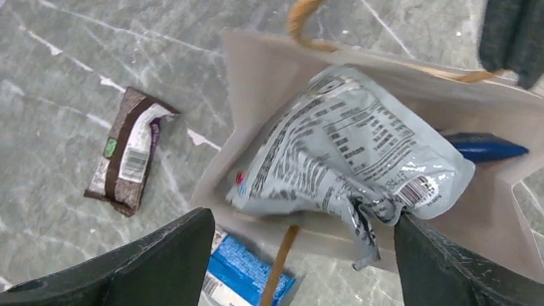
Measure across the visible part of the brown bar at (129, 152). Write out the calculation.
Actual span ~ 11.0 cm
Endpoints: (109, 202), (154, 96)
Span in pixels = sqrt((154 - 109)**2 + (202 - 96)**2) = 115 px
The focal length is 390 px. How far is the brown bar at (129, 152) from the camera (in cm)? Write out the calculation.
Depth = focal length * actual span / span in pixels = 390 * 11.0 / 115 = 37.3 cm
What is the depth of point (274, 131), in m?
0.166
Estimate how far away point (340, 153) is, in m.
0.158
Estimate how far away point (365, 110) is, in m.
0.165
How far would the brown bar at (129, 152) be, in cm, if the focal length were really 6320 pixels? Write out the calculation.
Depth = focal length * actual span / span in pixels = 6320 * 11.0 / 115 = 604.5 cm
